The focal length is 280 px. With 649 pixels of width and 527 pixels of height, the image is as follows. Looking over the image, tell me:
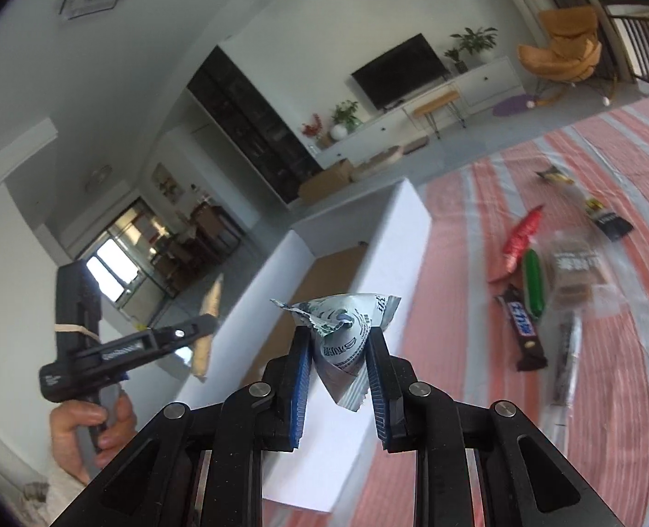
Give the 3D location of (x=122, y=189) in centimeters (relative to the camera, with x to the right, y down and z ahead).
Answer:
(-371.1, -133.7, 412.3)

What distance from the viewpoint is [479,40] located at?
1675 millimetres

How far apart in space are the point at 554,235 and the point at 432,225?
0.237 m

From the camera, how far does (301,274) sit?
25.96 inches

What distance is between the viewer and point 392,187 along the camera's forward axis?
0.458 m

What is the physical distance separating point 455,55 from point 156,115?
12.441 ft

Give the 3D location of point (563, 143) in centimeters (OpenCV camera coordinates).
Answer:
(45.5, -23.0, 36.1)

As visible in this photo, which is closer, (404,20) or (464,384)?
(464,384)

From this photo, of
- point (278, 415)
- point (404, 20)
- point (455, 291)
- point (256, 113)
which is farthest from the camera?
point (256, 113)

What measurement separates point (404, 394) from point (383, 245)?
294 mm

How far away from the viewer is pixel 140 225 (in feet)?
14.023

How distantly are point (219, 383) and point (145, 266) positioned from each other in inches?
183.35

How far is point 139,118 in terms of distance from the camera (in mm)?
2892

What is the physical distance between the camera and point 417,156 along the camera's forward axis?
2258 millimetres

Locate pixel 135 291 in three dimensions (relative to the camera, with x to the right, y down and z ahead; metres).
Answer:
(-2.986, 0.443, 3.761)

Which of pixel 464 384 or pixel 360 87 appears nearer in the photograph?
pixel 464 384

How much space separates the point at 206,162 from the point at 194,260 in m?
1.525

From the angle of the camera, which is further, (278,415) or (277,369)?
(277,369)

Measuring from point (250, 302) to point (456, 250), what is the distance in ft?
1.317

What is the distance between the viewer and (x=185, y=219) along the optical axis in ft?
14.112

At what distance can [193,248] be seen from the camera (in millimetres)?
4057

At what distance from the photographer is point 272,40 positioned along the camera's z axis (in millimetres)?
2391

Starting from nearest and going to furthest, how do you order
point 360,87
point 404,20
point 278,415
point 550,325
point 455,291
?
point 278,415 → point 550,325 → point 455,291 → point 404,20 → point 360,87
